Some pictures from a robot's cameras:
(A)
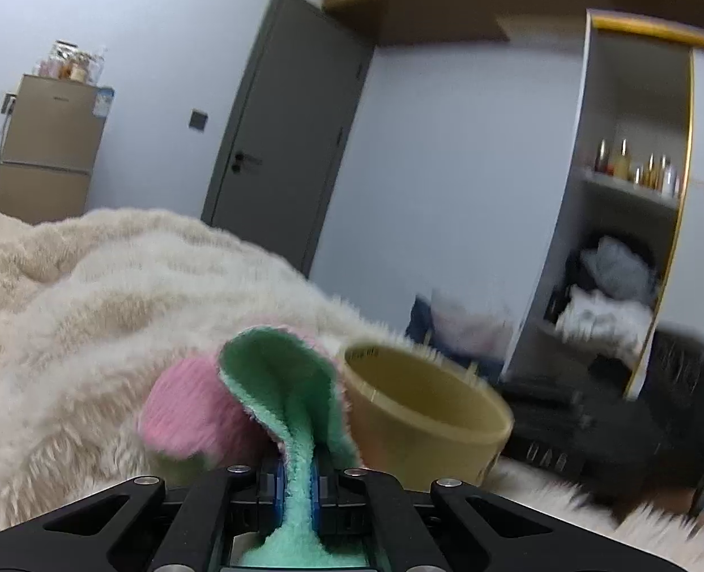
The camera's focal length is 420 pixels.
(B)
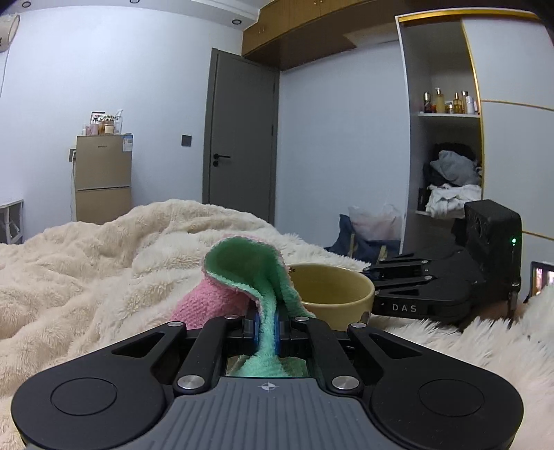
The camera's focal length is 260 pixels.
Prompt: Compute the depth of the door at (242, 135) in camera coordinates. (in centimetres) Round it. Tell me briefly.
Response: 224 centimeters.

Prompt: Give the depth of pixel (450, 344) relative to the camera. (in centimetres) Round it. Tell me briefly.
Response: Depth: 14 centimeters.

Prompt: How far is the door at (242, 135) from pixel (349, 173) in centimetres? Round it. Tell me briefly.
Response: Roughly 104 centimeters.

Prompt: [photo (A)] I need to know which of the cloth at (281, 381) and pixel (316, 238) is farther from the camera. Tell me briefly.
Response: pixel (316, 238)

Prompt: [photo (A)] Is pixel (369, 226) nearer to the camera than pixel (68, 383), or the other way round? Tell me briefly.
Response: Pixel (68, 383) is the nearer one.

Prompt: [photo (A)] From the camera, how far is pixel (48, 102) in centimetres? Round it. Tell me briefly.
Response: Looks like 113 centimeters.

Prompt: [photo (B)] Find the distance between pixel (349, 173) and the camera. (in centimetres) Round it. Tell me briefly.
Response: 184 centimeters from the camera.

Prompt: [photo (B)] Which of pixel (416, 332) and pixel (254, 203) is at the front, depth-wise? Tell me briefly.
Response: Pixel (416, 332), it seems.

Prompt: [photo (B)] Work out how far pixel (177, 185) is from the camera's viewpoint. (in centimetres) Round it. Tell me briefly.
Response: Pixel (177, 185) sits about 202 centimeters away.

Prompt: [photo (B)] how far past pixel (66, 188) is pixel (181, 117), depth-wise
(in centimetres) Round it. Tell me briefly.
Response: Estimated 43 centimeters.

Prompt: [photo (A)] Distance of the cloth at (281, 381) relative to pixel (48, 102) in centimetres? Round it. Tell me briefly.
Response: It's about 160 centimeters.

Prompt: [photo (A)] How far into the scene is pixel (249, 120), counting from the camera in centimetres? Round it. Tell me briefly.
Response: The depth is 211 centimeters.

